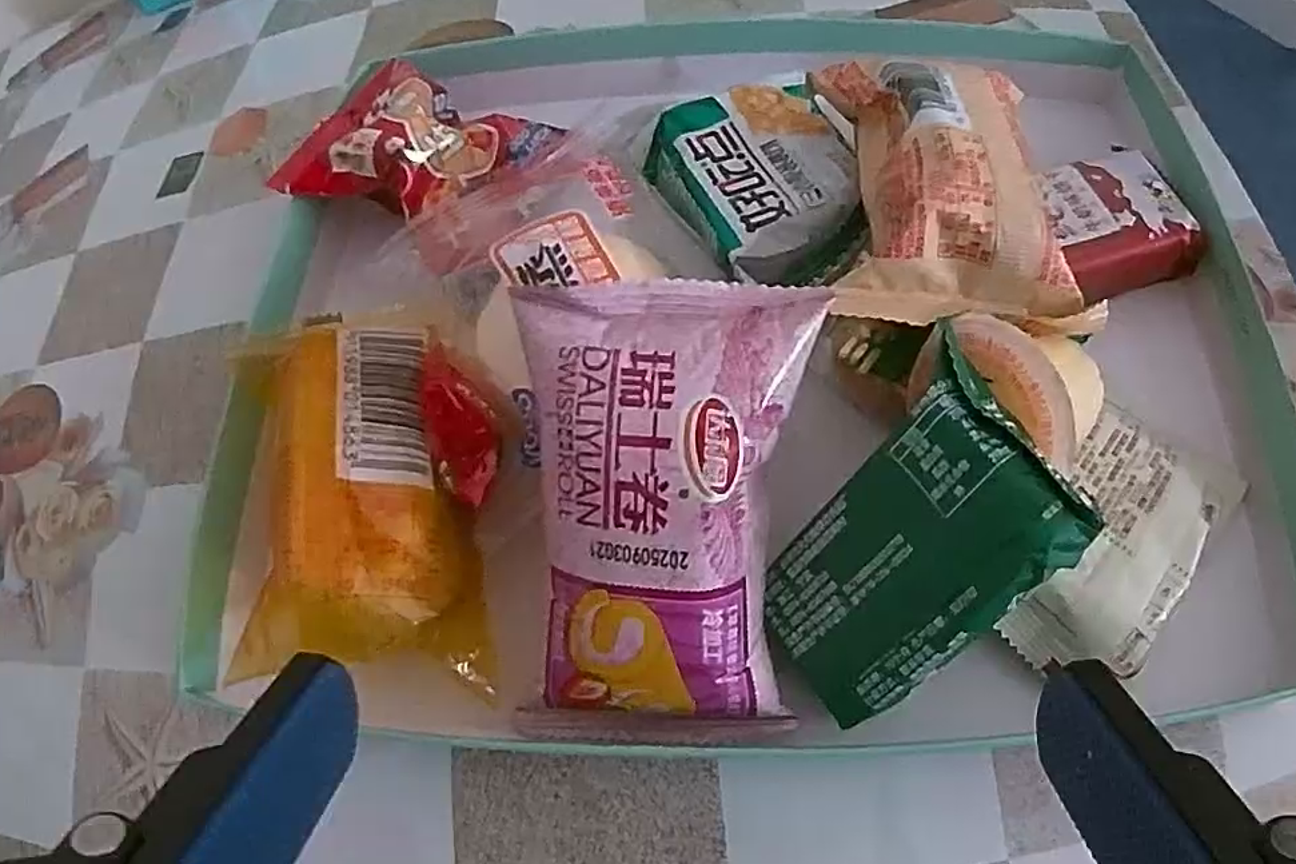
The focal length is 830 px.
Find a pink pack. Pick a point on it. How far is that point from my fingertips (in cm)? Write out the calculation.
Where the fingertips would meet: at (696, 646), depth ~ 12.9 cm
Pink pack: at (664, 386), depth ~ 15.3 cm
Ahead = object depth - fingertip depth = 15.3 - 12.9 = 2.4 cm
Right of the fingertips ~ -0.6 cm
Down from the fingertips ~ -4.3 cm
Total distance = sqrt(ahead**2 + right**2 + down**2) = sqrt(2.4**2 + (-0.6)**2 + (-4.3)**2) = 5.0 cm
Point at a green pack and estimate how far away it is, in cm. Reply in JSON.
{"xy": [745, 163], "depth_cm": 23.1}
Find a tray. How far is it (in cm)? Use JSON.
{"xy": [1183, 350], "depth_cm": 22.1}
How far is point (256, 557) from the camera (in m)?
0.205
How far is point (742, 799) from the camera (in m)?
0.179
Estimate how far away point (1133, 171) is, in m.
0.224
